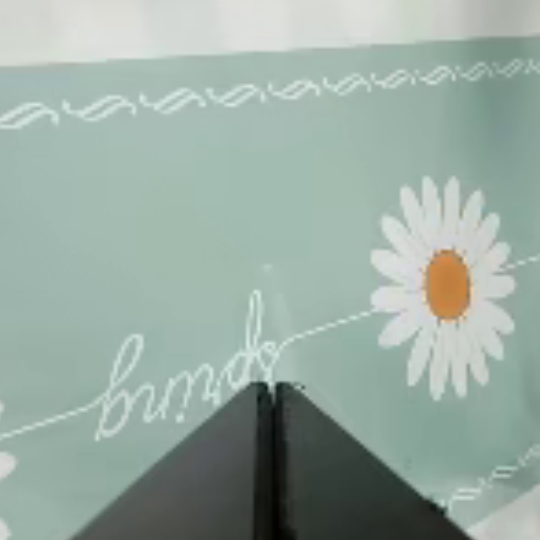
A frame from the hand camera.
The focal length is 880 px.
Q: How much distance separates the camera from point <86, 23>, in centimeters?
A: Point <86, 23> sits 34.9 cm from the camera.
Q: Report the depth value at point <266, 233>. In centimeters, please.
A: The camera is separated from point <266, 233> by 40.0 cm.
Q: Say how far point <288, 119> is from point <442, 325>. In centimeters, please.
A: The distance from point <288, 119> to point <442, 325> is 14.3 cm.
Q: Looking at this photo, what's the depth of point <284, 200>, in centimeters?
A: From the viewpoint of this photo, point <284, 200> is 40.8 cm away.
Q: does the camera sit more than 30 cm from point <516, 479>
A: yes
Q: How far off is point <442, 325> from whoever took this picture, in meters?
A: Looking through the camera, point <442, 325> is about 0.471 m away.
